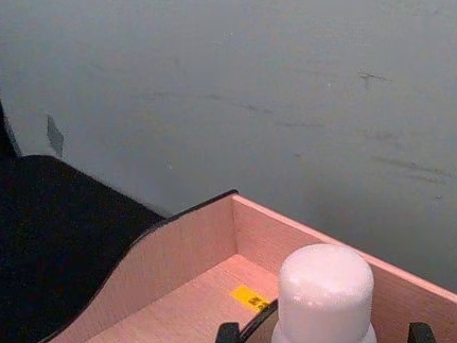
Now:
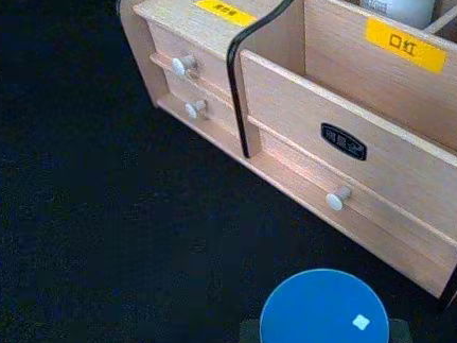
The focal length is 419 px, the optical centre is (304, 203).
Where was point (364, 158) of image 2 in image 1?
out of view
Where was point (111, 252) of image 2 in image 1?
out of view
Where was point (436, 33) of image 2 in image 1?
out of view
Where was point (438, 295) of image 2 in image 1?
out of view
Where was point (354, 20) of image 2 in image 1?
out of view
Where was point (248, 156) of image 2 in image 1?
out of view
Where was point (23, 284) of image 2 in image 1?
out of view
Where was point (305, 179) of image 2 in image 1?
out of view
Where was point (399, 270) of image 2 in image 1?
out of view
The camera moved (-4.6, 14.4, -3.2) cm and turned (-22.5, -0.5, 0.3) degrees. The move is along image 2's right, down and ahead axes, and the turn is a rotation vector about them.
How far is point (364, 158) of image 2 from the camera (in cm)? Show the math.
Same point in image 1: out of view, so can't triangulate
Depth: about 21.8 cm
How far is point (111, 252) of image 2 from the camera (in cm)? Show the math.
Same point in image 1: out of view, so can't triangulate
Depth: about 26.3 cm
